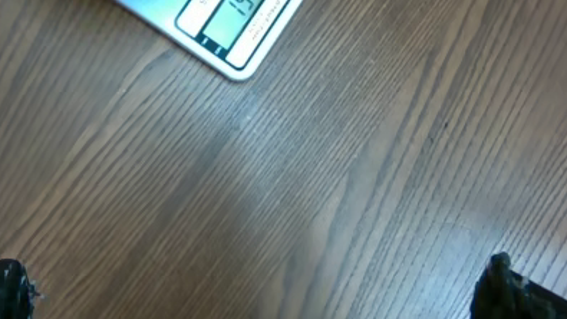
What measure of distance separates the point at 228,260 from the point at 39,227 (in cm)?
12.9

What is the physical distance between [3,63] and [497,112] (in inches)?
13.89

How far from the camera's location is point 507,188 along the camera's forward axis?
1.161 ft

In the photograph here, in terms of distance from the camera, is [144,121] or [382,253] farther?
[382,253]

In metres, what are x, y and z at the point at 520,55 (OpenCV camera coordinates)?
(0.177, -0.079, 0.354)

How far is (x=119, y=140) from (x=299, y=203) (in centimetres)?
13.1

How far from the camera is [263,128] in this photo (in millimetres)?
326

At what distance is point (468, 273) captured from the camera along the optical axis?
0.35m

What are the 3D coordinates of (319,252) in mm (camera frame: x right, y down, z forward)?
(24, 64, 334)

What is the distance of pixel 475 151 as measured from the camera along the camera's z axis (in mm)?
350

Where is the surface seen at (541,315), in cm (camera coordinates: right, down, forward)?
(4.1, 2.5, 7.9)

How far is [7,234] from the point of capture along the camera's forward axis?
30.3cm

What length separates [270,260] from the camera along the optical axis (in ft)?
1.08

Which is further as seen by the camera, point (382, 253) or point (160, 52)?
point (382, 253)

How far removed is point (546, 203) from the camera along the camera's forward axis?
14.12 inches

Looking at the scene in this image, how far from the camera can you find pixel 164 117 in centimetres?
31.6

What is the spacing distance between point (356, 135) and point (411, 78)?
0.06 meters

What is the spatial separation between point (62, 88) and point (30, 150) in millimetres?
46

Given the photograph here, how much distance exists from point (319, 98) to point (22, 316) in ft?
0.86

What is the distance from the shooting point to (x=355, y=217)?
13.28 inches

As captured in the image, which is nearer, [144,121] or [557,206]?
[144,121]
